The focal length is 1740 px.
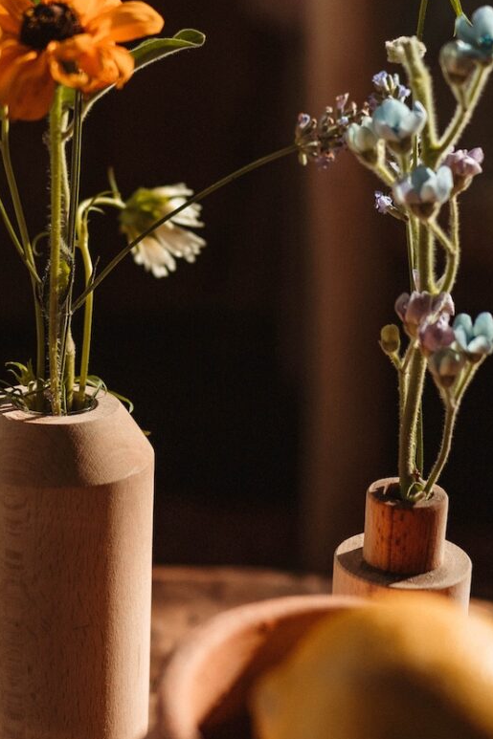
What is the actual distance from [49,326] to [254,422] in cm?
155

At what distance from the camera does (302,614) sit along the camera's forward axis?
579 mm

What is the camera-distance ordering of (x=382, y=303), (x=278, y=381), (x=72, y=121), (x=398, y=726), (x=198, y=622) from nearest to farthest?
(x=398, y=726) < (x=72, y=121) < (x=198, y=622) < (x=382, y=303) < (x=278, y=381)

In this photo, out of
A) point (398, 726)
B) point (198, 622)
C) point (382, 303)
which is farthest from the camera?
point (382, 303)

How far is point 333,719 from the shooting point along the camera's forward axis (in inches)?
19.5

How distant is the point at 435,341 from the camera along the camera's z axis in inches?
23.8

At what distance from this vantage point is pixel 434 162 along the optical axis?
609 mm

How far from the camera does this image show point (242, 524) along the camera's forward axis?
1.92 metres

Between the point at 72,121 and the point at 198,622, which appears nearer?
the point at 72,121

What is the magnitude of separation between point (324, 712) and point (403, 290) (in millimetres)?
1359

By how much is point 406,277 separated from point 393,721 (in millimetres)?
1358

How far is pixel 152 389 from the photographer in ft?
7.26

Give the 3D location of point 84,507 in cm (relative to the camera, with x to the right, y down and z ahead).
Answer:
(-6, 5, 62)

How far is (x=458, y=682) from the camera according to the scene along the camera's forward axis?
50cm

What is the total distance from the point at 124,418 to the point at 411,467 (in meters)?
0.11

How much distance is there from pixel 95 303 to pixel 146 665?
1.74 meters

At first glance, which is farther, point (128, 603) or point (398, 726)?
point (128, 603)

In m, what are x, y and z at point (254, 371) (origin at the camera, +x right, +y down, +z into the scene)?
(0.01, 0.00, 2.30)

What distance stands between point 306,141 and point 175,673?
19 cm

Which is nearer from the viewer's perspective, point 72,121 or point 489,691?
point 489,691

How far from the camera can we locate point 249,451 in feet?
6.83

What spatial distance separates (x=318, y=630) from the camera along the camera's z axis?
0.54m

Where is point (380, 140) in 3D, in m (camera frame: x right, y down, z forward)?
(0.05, -0.08, 0.59)
